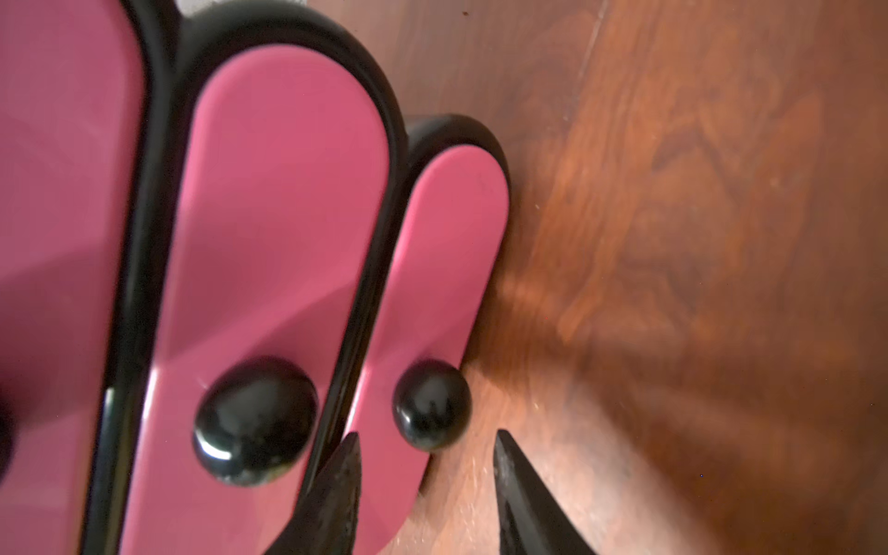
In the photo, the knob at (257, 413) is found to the left of the gripper.
